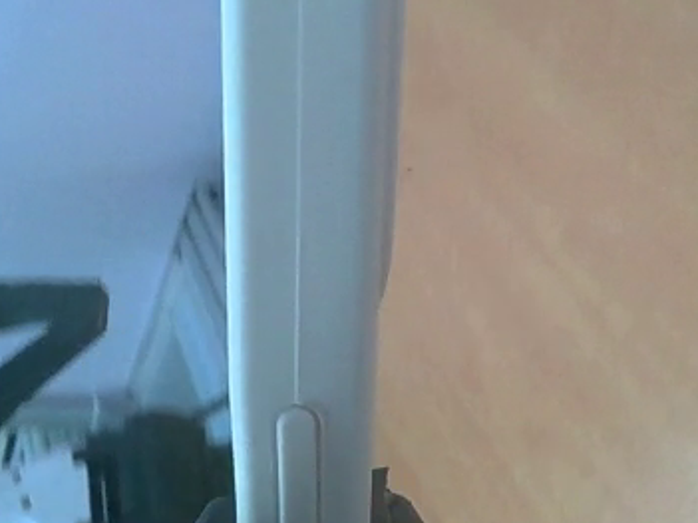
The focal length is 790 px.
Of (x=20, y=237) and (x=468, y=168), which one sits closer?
(x=468, y=168)

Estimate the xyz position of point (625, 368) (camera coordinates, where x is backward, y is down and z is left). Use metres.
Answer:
(-0.342, 0.046, -0.118)

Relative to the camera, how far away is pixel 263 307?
0.205ft

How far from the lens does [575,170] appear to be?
37.1 centimetres

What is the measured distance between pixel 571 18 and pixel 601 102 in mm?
47

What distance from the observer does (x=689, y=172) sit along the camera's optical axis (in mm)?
322

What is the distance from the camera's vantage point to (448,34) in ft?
1.49

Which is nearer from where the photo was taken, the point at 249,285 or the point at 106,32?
the point at 249,285

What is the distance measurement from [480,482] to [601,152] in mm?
177

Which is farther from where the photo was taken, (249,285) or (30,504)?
(30,504)

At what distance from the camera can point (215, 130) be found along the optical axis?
28.01 inches

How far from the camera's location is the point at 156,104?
671 millimetres

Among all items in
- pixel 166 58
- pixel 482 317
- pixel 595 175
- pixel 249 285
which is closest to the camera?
pixel 249 285

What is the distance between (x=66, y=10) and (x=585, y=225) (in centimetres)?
43.4

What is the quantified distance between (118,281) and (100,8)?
287 mm

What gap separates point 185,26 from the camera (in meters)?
0.64

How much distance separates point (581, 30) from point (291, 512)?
1.150 feet

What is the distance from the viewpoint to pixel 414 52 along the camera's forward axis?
1.566 feet

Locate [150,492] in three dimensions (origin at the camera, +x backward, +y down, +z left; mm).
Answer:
(-457, 137, 118)

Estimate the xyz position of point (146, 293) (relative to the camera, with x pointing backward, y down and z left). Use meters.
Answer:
(-0.803, 0.033, 0.212)

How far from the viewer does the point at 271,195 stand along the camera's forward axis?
60 mm

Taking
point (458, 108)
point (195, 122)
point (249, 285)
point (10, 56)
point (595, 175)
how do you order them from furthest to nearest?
1. point (195, 122)
2. point (10, 56)
3. point (458, 108)
4. point (595, 175)
5. point (249, 285)

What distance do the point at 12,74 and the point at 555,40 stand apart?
43.0 centimetres
